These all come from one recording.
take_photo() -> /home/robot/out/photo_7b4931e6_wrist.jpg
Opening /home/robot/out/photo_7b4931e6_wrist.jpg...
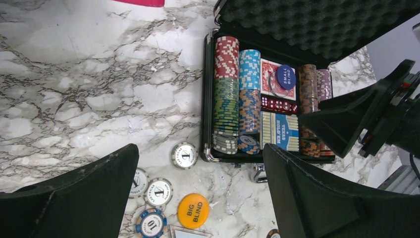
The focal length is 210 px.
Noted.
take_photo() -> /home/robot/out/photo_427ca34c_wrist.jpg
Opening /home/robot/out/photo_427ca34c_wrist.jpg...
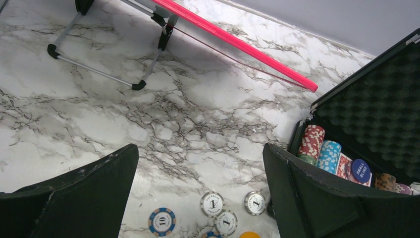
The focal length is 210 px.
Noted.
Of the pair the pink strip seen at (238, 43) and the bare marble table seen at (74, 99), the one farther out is the bare marble table.
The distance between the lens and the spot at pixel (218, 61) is 449 millimeters.
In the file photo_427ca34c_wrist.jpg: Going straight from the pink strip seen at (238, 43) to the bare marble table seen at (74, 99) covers 303 millimeters.
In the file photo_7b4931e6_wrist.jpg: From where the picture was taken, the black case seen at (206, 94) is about 325 millimeters away.
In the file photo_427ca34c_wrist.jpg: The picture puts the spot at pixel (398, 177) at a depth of 450 millimeters.
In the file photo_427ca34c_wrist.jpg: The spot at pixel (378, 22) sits 543 millimeters from the camera.
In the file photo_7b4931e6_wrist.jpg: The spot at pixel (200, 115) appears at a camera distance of 340 millimeters.
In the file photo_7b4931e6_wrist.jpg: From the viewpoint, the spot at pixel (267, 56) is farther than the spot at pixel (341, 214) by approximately 333 millimeters.
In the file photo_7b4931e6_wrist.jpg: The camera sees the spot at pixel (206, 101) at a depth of 320 millimeters.
